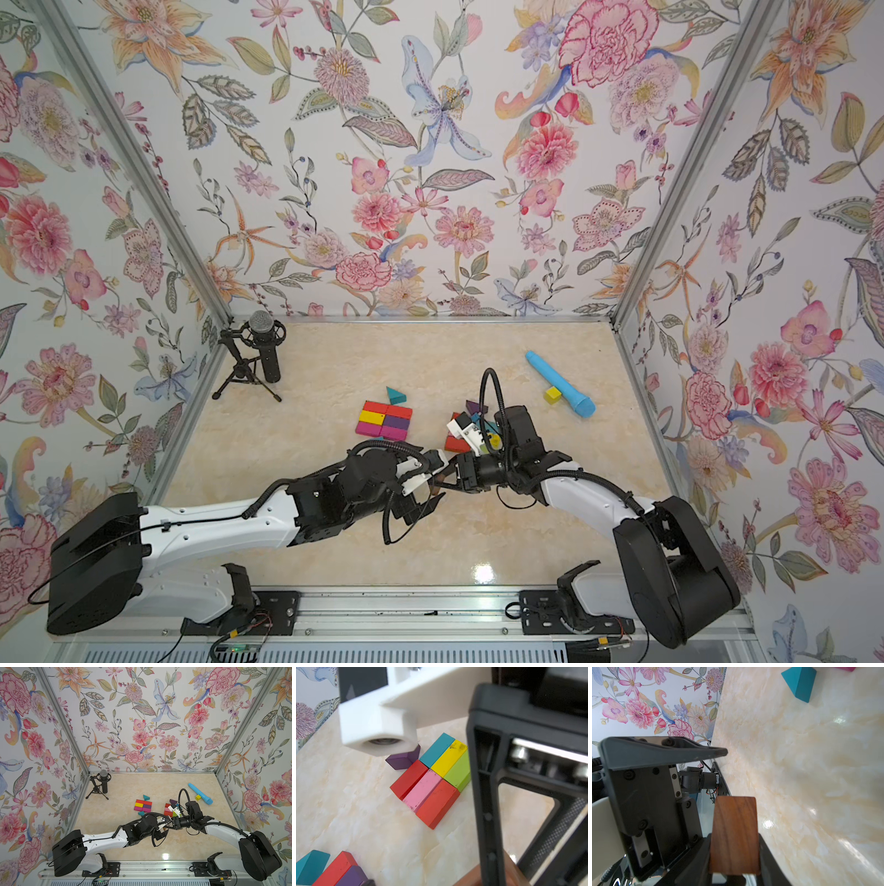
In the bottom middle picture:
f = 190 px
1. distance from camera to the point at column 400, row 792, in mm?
303 mm
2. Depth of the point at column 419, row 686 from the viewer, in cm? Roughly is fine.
9 cm
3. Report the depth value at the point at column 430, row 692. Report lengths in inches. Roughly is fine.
4 in
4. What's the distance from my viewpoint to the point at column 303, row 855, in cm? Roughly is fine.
34 cm
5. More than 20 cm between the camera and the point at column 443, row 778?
yes
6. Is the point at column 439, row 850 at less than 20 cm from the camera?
no
